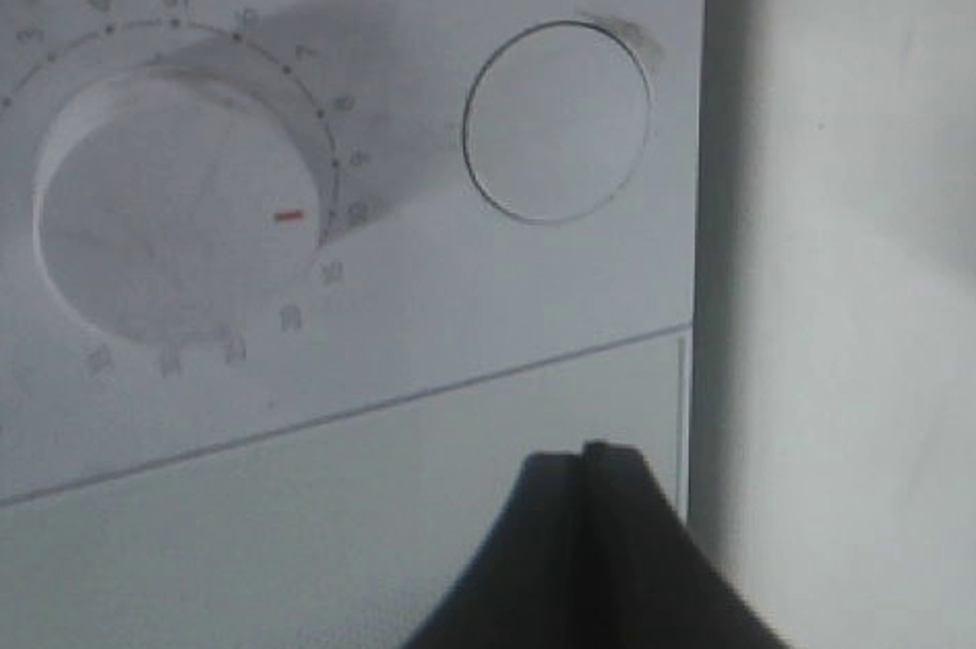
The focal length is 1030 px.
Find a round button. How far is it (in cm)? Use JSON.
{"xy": [559, 122], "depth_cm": 17.5}
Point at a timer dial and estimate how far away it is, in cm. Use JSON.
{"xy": [174, 203], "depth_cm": 13.9}
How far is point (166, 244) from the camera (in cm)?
14.0
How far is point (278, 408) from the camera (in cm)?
17.4
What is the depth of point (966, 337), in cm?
15.7
